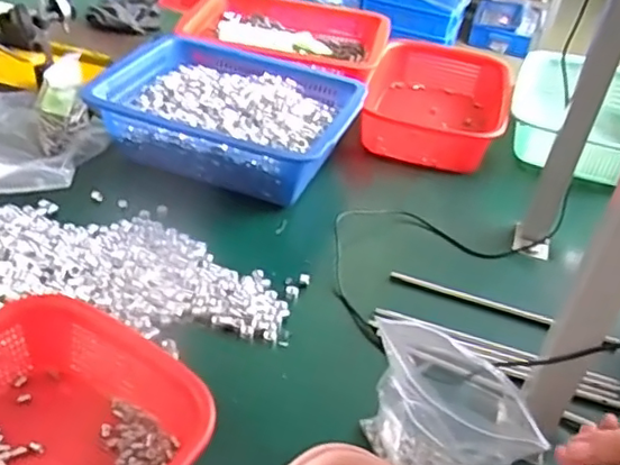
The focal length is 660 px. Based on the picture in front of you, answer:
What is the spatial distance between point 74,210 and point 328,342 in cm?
34.6

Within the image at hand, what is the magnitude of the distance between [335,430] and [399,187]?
413 millimetres

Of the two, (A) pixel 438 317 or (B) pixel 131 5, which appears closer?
(A) pixel 438 317

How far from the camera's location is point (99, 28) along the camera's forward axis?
1186mm

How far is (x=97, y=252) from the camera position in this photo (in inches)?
27.54

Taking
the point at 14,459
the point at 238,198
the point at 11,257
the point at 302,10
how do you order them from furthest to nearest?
the point at 302,10
the point at 238,198
the point at 11,257
the point at 14,459

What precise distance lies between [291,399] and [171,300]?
6.27 inches

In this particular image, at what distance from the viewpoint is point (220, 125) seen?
33.36 inches

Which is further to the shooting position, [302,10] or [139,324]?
[302,10]

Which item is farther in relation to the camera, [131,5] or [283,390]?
[131,5]

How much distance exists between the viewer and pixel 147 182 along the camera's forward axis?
2.740 feet

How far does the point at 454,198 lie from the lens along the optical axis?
90.0cm

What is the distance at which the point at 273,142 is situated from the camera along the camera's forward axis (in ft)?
2.642

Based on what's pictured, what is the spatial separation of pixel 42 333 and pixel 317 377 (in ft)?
0.792

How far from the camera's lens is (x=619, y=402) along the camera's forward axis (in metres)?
0.623

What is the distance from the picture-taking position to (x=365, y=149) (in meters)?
0.963

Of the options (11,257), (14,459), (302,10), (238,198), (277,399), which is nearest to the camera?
(14,459)

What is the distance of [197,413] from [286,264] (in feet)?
0.906

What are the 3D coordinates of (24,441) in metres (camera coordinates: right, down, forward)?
(-0.219, 0.161, 0.508)

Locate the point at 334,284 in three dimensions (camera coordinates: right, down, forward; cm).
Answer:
(2.6, 5.6, 71.0)

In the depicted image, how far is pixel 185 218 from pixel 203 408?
34.8 centimetres

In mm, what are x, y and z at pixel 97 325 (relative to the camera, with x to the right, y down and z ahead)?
(-174, 76, 541)

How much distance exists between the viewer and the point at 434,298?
718 millimetres
